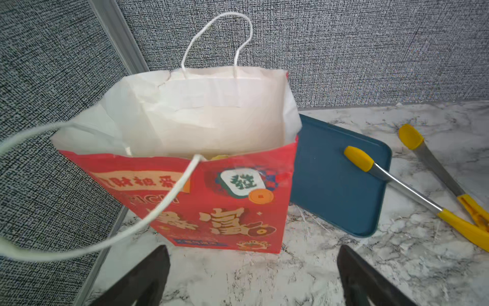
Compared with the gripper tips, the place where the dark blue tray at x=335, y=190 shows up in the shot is higher.
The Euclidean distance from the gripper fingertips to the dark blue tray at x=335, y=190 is 13.3 inches.
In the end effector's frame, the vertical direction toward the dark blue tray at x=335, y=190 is down.
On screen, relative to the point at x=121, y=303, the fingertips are higher.
